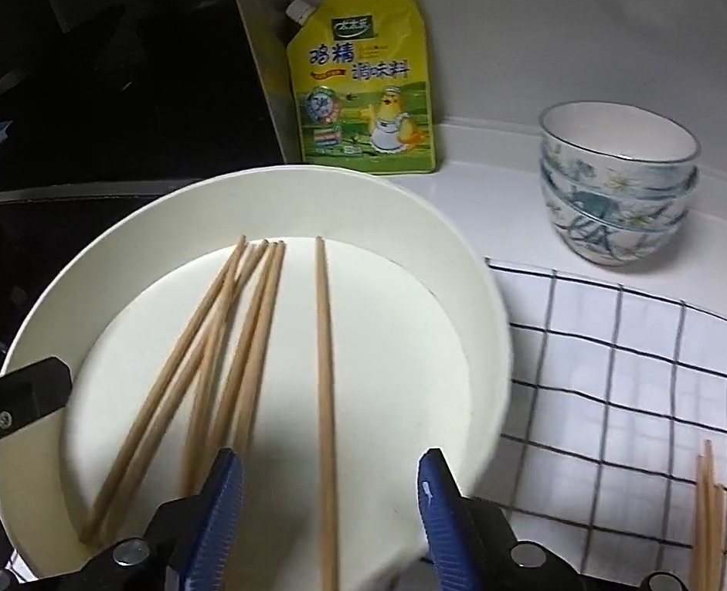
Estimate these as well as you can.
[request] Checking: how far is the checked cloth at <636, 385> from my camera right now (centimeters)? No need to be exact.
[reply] 26 cm
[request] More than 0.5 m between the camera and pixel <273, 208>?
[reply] No
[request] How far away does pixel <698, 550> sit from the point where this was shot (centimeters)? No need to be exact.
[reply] 18 cm
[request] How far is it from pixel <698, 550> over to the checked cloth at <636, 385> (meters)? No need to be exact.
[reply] 0.11 m
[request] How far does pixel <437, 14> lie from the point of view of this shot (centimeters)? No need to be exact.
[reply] 35 cm
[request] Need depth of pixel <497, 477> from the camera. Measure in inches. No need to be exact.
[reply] 9 in
